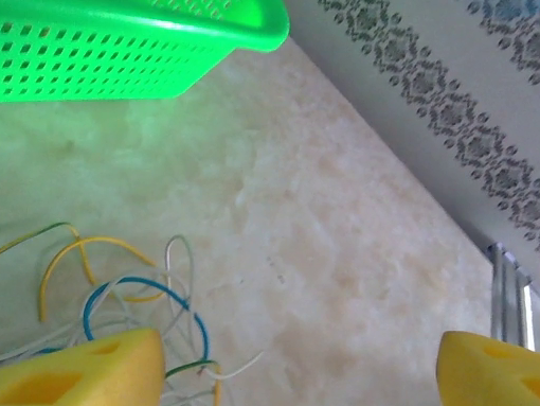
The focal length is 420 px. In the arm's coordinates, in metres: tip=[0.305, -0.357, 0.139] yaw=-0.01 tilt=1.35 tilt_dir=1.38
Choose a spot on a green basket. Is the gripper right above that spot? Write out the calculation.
Green basket: at (194, 22)
Spot straight below the gripper: below the image
Gap right in the image ~ -0.052 m
Gap up in the image ~ 0.161 m
Image right, in the arm's axes = (cos(yaw), sin(yaw)) = (cos(-0.01), sin(-0.01)) = (1.000, -0.010)
Image up, in the arm's axes = (-sin(yaw), cos(yaw)) = (0.010, 1.000)
Move = gap right * image right + gap up * image up = -0.052 * (1.000, -0.010) + 0.161 * (0.010, 1.000) = (-0.050, 0.162) m
New position = tip + move = (0.305, -0.357) + (-0.050, 0.162) = (0.255, -0.195) m
Distance to move = sqrt((-0.050)**2 + 0.162**2) = 0.170 m
Lined up (within 0.02 m)? 0.170 >= 0.02, so no
